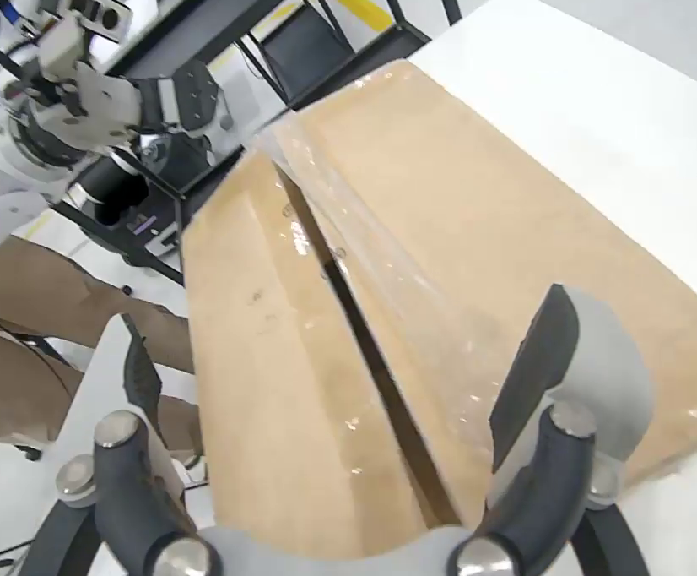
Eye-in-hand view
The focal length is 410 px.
If you measured straight from pixel 594,392 to pixel 348,548 with a ruler, what would you get?
Answer: roughly 12.4 centimetres
If you measured straight from pixel 134,93 to pixel 3,107 with a ruler, what would you get?
Answer: roughly 11.1 centimetres
If you measured straight from pixel 656,172 to pixel 210,310 with a ruler, what would you get?
Answer: roughly 38.9 centimetres
What depth would a depth sensor at the camera report for pixel 3,107?
Answer: roughly 32.6 centimetres
